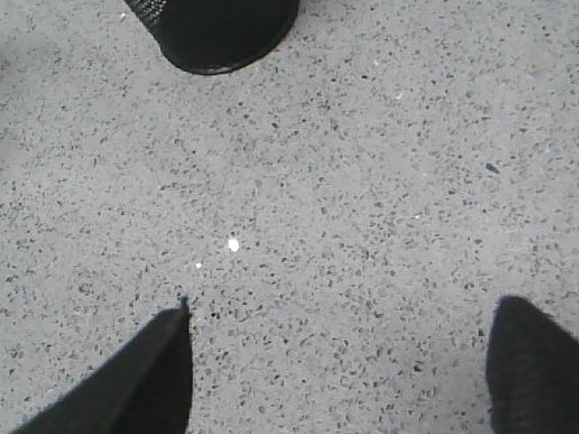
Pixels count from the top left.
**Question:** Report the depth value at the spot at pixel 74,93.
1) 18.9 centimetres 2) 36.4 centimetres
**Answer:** 2

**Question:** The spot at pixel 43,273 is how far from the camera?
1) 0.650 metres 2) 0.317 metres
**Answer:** 2

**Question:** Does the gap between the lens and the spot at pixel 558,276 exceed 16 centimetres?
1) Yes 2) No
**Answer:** 1

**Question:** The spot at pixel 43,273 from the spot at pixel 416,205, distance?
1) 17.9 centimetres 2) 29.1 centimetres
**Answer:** 1

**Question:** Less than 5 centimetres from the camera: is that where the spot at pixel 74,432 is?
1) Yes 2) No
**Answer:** 2

